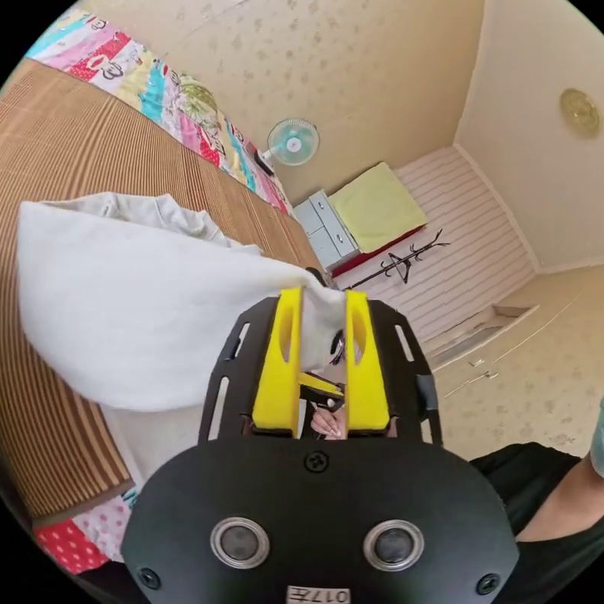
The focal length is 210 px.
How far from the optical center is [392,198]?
93.92 inches

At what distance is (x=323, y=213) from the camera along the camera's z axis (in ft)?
8.465

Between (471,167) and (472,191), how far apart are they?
1.478 ft

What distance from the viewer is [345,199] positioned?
262.5 centimetres

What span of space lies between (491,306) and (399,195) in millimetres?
2057

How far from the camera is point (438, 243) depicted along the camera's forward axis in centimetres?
243.5

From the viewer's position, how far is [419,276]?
2661 millimetres

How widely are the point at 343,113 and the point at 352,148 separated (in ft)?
1.830

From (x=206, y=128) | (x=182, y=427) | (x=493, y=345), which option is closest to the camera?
(x=182, y=427)

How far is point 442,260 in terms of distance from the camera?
2514 mm

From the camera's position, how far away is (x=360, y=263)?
9.533 ft

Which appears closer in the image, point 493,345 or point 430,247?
point 493,345

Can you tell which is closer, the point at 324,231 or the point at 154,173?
the point at 154,173

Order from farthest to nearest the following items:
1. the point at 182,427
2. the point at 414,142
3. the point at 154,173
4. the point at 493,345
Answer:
the point at 414,142 > the point at 493,345 > the point at 154,173 > the point at 182,427

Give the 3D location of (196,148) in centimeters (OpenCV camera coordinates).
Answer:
(-47.9, -65.1, 72.8)

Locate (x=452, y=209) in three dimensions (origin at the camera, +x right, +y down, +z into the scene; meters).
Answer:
(2.141, -1.335, 2.392)

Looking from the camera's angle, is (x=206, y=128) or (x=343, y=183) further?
(x=343, y=183)

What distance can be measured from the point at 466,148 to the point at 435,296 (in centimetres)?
243.6

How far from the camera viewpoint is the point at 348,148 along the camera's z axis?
2.037m

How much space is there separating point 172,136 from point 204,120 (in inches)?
18.11

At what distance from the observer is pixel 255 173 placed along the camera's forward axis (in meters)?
1.304

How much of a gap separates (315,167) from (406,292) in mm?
2047

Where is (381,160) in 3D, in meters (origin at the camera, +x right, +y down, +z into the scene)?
(1.044, -1.944, 2.391)
